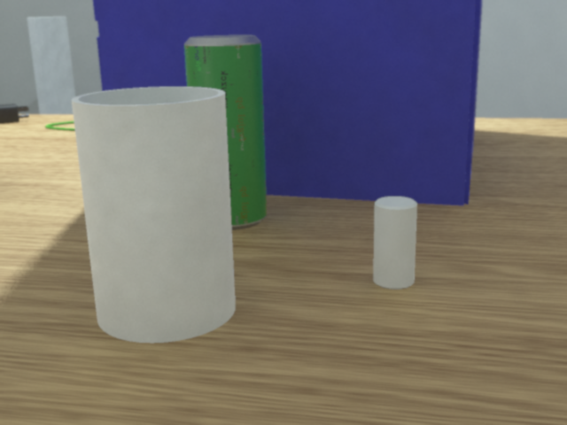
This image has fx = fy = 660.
The cylinder near (x=394, y=242) sits 36.0cm from the camera.
The range from the camera to the mug near (x=157, y=210) is 29.8cm.
The range from the camera to the plug near (x=11, y=113) is 97.1cm.
Relative to the camera, the spot at (x=361, y=306) sits at a depth of 35.0cm.
The spot at (x=413, y=81) sits 50.3cm from the camera.
The straight-line distance between the plug near (x=11, y=113) and the mug near (x=157, y=210) is 76.8cm.
The distance between the camera and the spot at (x=413, y=96) comes out to 50.7cm.
The front-to-back separation from the spot at (x=128, y=382) back to the spot at (x=232, y=100) is 16.2cm.
